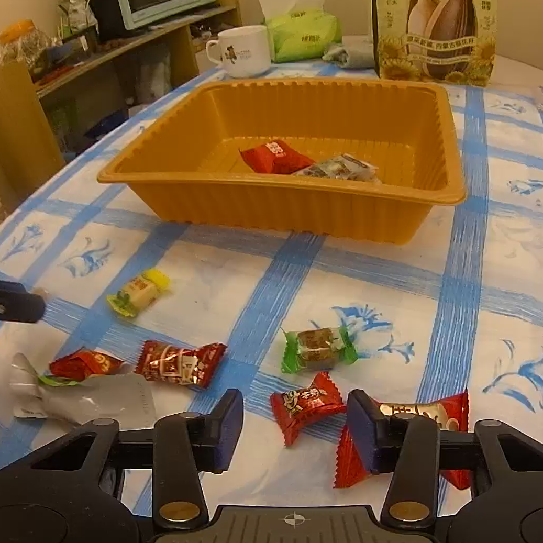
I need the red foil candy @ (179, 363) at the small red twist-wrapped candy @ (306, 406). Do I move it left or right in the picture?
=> right
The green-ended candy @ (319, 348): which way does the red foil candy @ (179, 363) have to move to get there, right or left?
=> right
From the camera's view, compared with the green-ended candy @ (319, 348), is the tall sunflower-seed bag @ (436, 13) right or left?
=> right
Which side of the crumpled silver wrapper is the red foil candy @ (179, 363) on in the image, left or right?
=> right
